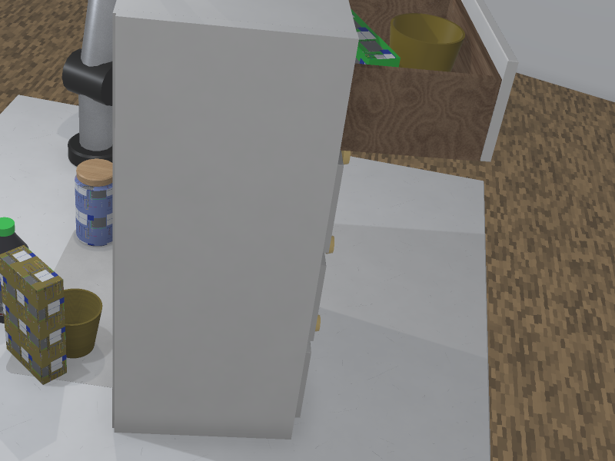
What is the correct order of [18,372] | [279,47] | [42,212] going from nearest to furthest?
[279,47], [18,372], [42,212]

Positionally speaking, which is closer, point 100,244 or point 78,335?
point 78,335

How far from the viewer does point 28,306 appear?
122.2 centimetres

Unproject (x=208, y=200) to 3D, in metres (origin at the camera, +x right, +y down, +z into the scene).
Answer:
(-0.111, -0.034, 1.018)

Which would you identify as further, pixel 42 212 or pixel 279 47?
pixel 42 212

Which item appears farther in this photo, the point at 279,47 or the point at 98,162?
the point at 98,162

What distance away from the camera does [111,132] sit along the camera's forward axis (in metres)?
1.740

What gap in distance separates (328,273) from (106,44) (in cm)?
57.6

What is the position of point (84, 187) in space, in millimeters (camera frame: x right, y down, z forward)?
(-365, -70, 1484)

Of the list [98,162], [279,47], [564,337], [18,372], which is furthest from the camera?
[564,337]

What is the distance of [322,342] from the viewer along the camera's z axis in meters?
1.430

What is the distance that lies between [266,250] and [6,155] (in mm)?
886

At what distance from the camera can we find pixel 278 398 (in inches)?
47.65

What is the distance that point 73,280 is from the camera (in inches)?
58.08

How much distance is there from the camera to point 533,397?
8.530 ft

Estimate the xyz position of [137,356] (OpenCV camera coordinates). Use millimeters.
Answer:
(-216, 160, 1151)

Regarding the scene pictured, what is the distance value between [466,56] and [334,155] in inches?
9.10

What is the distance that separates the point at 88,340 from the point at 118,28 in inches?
22.68

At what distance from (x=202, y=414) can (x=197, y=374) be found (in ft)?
0.247

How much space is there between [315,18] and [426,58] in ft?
0.568

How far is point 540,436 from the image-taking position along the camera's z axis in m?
2.479

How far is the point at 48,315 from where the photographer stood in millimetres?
1221

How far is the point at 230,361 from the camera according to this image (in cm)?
116.6
